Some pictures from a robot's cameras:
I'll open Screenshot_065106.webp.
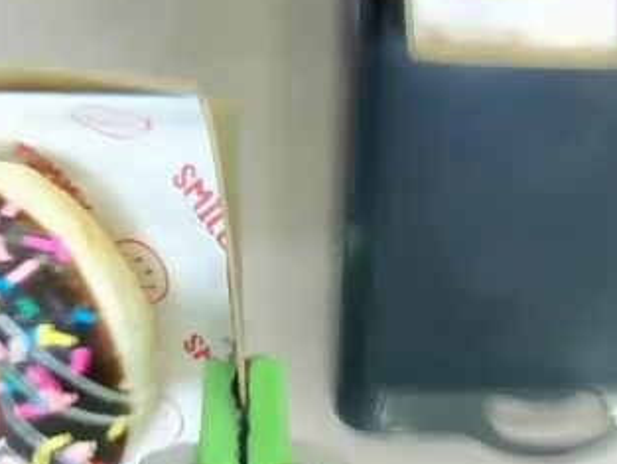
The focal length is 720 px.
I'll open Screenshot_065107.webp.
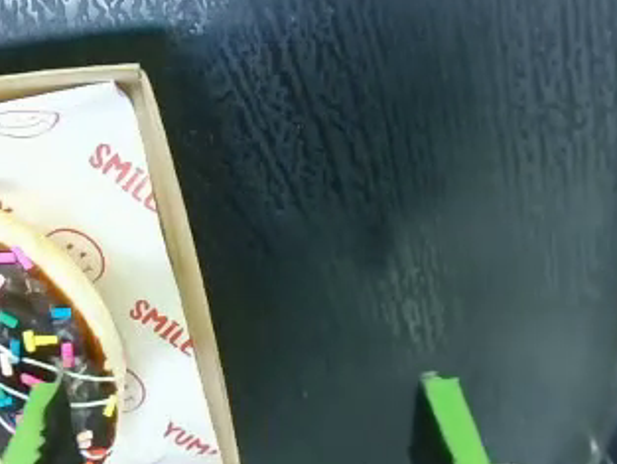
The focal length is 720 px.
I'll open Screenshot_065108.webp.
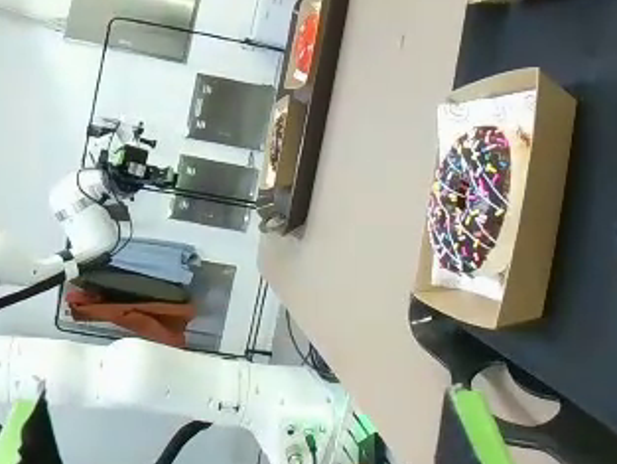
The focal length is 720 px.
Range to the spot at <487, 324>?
around 15.3 inches
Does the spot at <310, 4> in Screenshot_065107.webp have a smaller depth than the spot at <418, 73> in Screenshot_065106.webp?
yes
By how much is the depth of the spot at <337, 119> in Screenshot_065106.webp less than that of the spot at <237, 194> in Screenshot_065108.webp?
158.2 inches
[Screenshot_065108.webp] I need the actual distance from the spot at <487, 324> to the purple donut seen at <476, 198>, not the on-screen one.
around 3.0 inches
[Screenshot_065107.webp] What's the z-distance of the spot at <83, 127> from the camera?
around 5.1 inches
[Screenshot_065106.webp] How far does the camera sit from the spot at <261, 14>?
around 14.0 inches
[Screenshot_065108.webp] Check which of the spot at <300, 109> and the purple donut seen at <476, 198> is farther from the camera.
the spot at <300, 109>
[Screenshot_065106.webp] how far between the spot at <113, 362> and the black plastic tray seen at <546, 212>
around 12.5 inches
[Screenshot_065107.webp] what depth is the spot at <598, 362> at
around 8.1 inches
